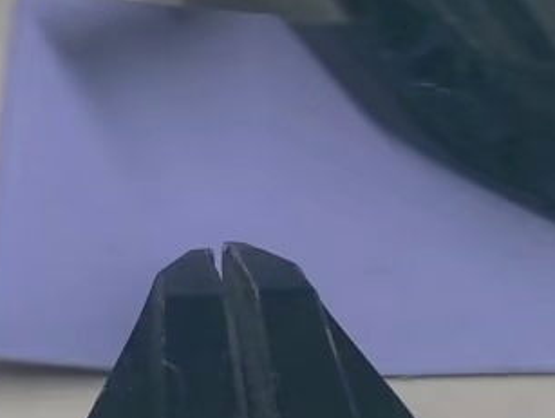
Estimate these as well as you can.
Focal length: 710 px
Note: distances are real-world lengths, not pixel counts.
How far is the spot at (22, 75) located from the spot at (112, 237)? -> 0.039m
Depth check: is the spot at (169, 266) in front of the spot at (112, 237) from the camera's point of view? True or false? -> True
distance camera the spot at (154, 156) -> 0.118m
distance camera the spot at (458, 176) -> 0.132m
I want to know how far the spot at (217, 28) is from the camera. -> 0.141m
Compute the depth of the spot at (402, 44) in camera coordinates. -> 0.122m
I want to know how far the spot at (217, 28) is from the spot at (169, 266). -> 0.072m
